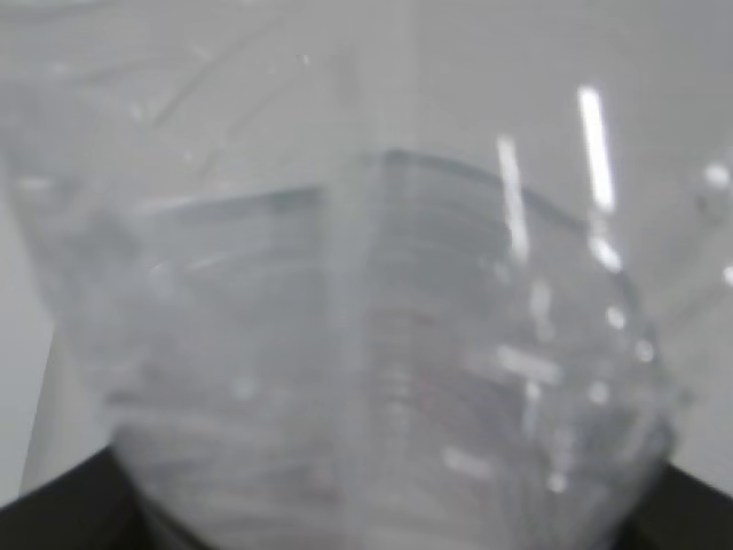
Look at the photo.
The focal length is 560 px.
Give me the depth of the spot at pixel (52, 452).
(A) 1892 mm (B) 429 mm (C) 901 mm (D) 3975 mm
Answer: B
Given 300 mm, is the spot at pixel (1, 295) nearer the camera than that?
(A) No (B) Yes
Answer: A
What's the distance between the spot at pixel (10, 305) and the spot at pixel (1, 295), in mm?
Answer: 12 mm
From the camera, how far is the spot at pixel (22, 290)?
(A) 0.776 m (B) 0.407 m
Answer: B
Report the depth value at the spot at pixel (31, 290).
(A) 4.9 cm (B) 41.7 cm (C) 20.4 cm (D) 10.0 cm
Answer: B
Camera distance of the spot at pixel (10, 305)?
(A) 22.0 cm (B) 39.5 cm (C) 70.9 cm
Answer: B
